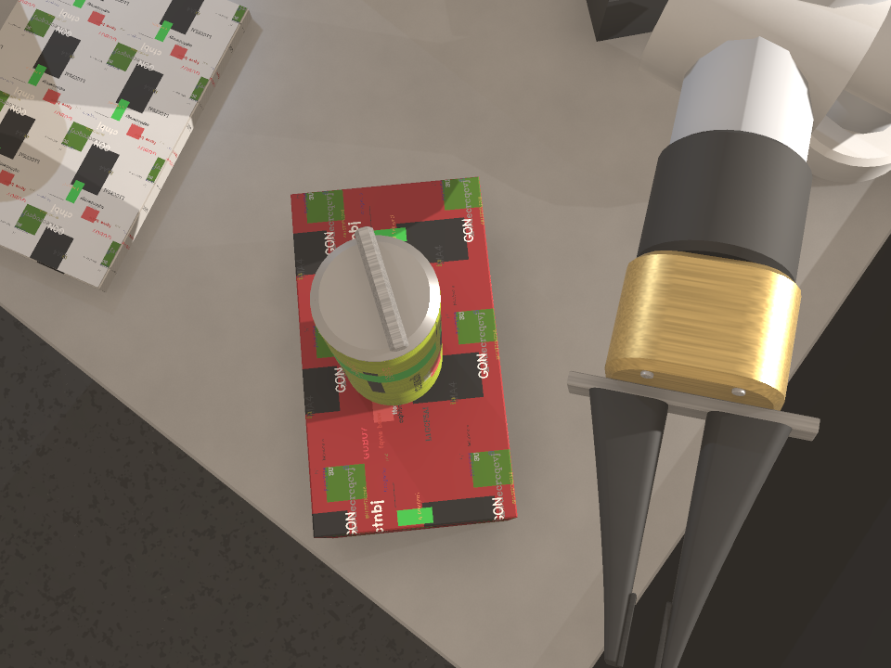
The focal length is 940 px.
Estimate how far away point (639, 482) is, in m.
0.360
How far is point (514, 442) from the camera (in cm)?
58.8
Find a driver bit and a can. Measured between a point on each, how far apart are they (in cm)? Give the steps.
Driver bit: pixel (381, 289), depth ≈ 37.2 cm
Can: pixel (363, 327), depth ≈ 37.6 cm
Gap across the image ≈ 1.7 cm
Depth gap = 37.6 - 37.2 = 0.4 cm
Total distance = sqrt(gap across the image^2 + depth gap^2) = sqrt(1.7^2 + 0.4^2) = 1.7 cm
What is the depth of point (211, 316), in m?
0.605
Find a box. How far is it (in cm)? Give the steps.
Pixel: (432, 433)
Edge pixels: (383, 185), (415, 529)
Size in the image = sqrt((415 - 383)^2 + (529 - 185)^2) = 345 px
Real size ≈ 19.0 cm
Depth = focal length * real size / size in the image = 940 * 19.0 / 345 = 51.8 cm
